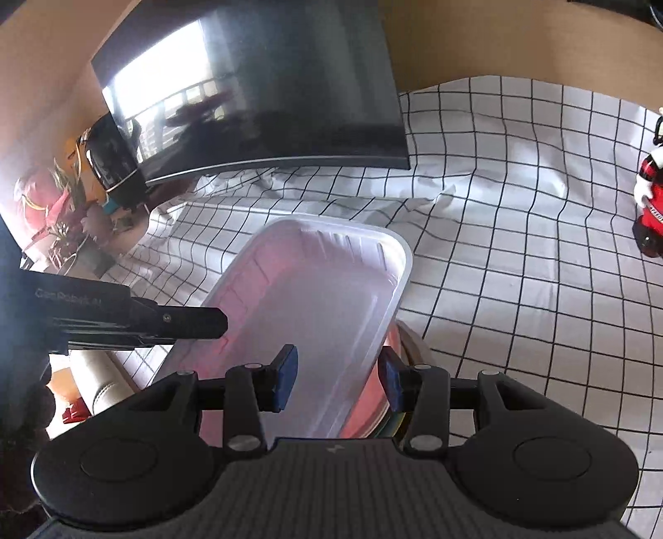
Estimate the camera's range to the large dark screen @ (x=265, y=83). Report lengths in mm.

roughly 371 mm

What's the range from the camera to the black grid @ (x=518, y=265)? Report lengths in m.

roughly 0.337 m

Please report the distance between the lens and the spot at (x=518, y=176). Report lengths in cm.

roughly 36.4 cm

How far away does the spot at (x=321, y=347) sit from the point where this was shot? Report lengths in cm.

roughly 17.1 cm

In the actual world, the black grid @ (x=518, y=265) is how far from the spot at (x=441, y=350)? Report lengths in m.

roughly 0.151 m

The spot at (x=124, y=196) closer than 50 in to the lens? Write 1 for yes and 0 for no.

1

